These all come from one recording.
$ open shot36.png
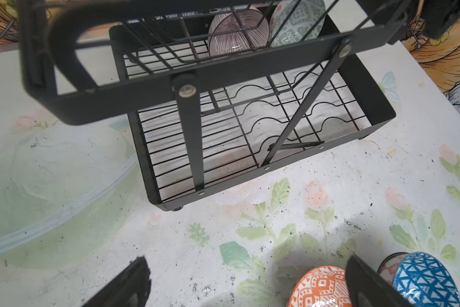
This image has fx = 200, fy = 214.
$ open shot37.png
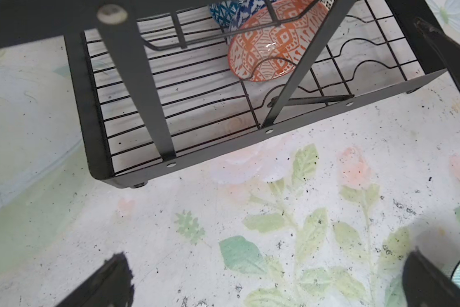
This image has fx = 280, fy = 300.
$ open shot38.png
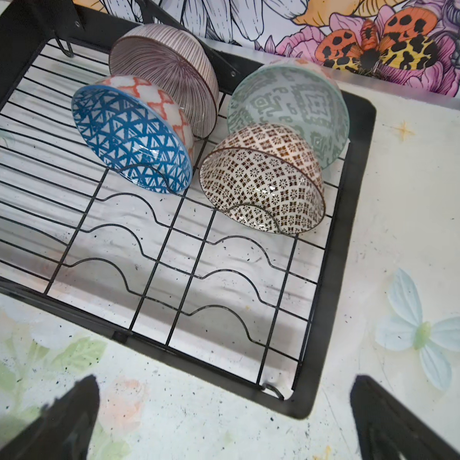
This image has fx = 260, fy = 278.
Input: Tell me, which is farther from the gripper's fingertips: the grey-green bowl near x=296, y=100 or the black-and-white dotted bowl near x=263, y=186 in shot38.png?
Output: grey-green bowl
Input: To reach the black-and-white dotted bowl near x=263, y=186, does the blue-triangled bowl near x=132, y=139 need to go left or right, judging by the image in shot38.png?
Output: right
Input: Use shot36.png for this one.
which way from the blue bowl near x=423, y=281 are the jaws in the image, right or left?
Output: left
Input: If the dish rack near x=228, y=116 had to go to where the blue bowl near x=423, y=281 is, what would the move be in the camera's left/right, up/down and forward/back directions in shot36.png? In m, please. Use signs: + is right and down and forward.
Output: [+0.282, +0.233, -0.087]
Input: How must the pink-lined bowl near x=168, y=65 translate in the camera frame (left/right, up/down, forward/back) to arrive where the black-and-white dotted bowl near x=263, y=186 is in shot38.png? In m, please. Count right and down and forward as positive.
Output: [+0.103, +0.124, +0.002]
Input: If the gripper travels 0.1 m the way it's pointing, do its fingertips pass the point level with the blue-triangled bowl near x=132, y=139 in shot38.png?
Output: Nope.
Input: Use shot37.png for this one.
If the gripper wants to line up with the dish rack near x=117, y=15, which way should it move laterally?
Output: left
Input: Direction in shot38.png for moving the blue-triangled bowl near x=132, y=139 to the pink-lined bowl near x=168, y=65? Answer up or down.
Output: up
